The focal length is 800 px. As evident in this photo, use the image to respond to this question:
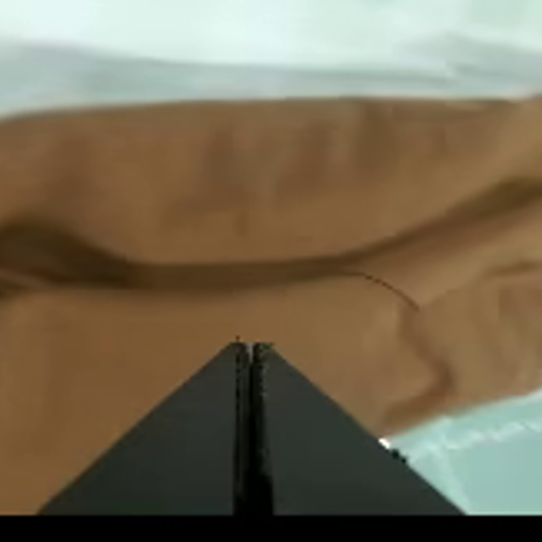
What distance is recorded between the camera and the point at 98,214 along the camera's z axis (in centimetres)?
27.7

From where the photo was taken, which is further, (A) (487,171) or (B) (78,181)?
(A) (487,171)

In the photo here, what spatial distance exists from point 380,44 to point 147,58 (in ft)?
0.329

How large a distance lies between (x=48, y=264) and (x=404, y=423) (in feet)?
0.675

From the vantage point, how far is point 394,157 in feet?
1.117

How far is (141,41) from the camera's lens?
26.6 cm

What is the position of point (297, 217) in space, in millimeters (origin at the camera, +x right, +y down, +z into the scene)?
(11, -22, 325)

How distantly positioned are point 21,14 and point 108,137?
0.048 m

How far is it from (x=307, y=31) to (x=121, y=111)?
80 millimetres

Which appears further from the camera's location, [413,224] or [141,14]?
[413,224]

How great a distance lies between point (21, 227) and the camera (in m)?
0.264

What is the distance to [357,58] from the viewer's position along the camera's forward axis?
315 millimetres

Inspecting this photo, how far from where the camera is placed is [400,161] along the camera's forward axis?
0.342 meters

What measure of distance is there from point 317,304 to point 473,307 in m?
0.101

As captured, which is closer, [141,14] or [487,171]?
[141,14]

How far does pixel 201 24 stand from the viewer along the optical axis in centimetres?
27.6

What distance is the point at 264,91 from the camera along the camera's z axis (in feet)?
0.977

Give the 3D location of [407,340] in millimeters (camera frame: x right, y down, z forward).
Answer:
(65, 33, 383)

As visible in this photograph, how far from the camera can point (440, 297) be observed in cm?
38.8

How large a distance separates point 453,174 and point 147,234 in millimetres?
147

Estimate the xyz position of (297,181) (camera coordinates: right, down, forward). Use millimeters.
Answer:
(11, -36, 319)
